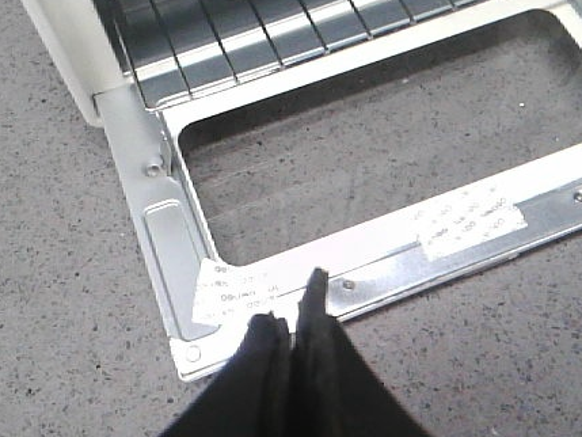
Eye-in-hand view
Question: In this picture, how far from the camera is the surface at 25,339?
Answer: About 33 cm from the camera.

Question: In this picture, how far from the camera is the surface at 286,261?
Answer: About 31 cm from the camera.

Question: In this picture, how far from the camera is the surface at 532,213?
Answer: About 31 cm from the camera.

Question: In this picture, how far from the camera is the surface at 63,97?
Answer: About 41 cm from the camera.

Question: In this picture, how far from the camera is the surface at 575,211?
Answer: About 31 cm from the camera.

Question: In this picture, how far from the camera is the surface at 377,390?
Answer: About 9 cm from the camera.

